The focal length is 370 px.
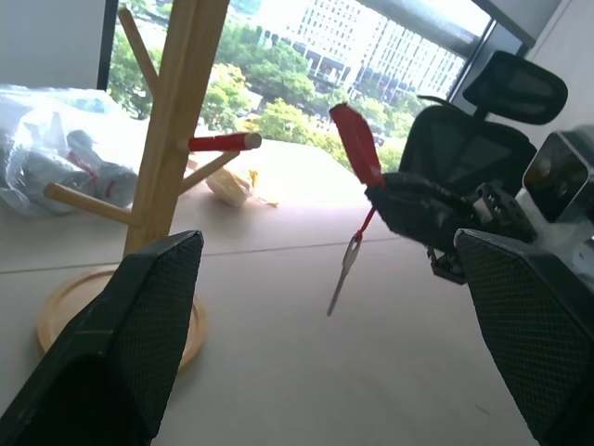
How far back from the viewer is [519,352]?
7.4 cm

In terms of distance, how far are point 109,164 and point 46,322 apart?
237 millimetres

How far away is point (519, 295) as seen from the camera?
0.241 feet

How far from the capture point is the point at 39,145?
415 millimetres

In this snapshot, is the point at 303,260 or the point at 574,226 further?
the point at 303,260

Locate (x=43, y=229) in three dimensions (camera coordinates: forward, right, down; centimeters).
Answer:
(35.7, -25.0, 0.4)

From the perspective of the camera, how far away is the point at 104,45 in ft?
2.471

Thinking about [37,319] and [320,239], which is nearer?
[37,319]

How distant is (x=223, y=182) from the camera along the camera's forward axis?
53.7 cm

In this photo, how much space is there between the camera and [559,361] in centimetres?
6.2

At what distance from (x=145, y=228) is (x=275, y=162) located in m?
0.544

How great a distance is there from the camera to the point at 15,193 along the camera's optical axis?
0.373 metres

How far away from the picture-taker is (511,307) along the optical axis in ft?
0.250

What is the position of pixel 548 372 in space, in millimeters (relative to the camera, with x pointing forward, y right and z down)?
(65, 45, 26)

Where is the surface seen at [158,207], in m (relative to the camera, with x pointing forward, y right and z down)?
(0.258, -0.098, -0.012)

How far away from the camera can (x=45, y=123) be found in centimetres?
43.2

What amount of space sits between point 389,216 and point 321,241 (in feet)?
1.050

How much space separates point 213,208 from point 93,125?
0.670 ft

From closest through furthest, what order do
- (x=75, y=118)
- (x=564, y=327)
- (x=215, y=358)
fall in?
(x=564, y=327), (x=215, y=358), (x=75, y=118)

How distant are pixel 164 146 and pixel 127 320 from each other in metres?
0.189

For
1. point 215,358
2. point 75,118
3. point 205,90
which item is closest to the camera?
point 205,90

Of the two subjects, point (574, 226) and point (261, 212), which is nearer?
point (574, 226)

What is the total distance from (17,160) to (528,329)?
472 mm
